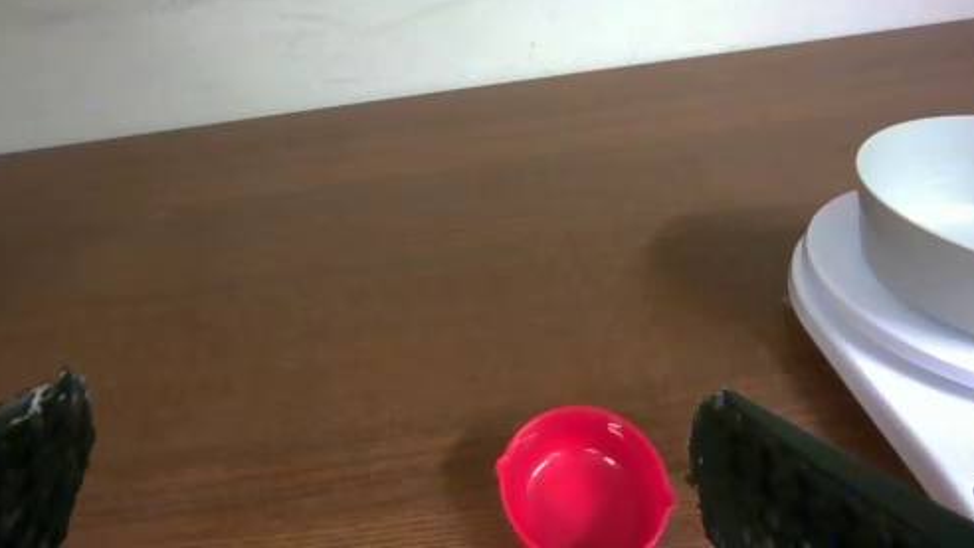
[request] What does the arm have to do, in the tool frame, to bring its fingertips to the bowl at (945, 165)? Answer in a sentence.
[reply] The hand-frame displacement from the fingertips to the bowl at (945, 165) is 25.5 cm right, 4.7 cm down and 20.4 cm forward.
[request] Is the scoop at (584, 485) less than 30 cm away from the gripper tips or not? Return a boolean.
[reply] true
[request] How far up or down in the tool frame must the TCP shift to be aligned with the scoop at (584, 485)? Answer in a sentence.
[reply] The gripper's vertical error to the scoop at (584, 485), expressed in its own frame, is 13.5 cm down.
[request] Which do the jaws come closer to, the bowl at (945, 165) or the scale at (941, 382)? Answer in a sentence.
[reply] Of the bowl at (945, 165) and the scale at (941, 382), the one closer to the gripper's fingertips is the scale.
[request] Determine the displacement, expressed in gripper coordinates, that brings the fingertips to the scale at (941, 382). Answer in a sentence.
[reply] In the gripper's frame, the offset from the fingertips to the scale at (941, 382) is 20.9 cm right, 10.2 cm down and 11.9 cm forward.
